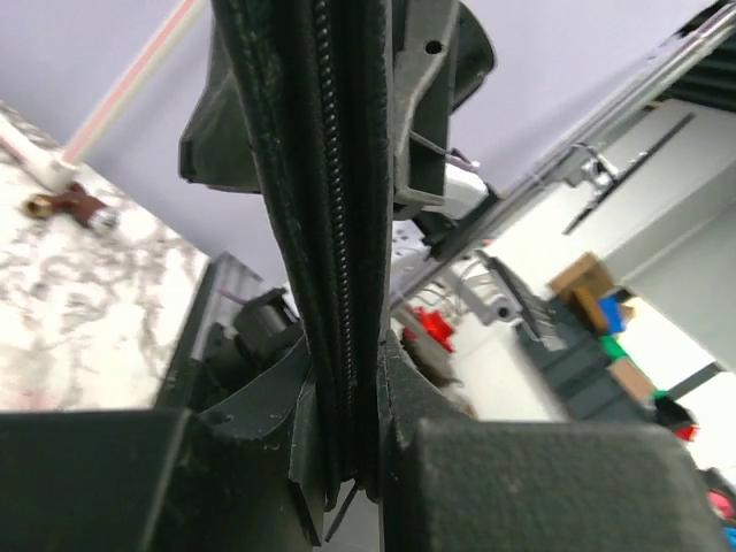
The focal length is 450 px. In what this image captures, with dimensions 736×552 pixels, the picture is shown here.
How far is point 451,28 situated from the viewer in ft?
0.63

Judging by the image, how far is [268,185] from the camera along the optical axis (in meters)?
0.07

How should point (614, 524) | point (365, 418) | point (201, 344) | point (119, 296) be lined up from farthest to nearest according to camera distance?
point (201, 344) → point (119, 296) → point (365, 418) → point (614, 524)

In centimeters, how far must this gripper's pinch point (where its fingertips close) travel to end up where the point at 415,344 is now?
146.8

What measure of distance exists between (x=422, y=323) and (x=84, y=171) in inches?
45.52

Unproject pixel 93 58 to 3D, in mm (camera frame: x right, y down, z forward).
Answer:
(-402, -324, 645)

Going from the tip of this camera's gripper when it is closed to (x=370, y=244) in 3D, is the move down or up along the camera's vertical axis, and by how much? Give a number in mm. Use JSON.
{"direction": "up", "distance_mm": 25}

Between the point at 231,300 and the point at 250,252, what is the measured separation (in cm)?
13.3

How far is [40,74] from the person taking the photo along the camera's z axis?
646 millimetres

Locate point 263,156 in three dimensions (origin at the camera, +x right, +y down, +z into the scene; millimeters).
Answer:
(-15, -17, 63)

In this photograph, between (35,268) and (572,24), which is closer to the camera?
(35,268)

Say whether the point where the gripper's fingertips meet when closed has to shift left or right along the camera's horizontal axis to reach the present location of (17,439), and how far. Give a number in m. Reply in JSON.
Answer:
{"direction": "left", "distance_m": 0.020}

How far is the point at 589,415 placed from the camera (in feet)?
7.36

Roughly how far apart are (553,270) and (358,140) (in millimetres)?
3095

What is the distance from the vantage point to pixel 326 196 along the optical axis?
0.223 ft

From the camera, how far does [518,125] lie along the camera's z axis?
30.84 inches

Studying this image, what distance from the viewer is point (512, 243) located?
328.0cm

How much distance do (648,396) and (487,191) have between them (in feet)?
6.79

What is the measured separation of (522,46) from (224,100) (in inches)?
27.80

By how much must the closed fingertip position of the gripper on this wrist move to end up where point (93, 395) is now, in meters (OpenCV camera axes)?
(-0.266, 0.093, 0.288)

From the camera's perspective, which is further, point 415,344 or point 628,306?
point 628,306

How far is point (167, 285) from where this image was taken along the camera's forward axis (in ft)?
2.12

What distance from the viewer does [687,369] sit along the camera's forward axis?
229.6 centimetres

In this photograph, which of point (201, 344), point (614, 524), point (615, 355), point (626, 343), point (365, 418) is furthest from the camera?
point (626, 343)

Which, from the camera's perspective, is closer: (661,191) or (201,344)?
(201,344)

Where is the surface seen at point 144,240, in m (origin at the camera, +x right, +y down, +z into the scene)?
(-0.342, -0.061, 0.674)

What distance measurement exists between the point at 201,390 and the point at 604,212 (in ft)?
9.95
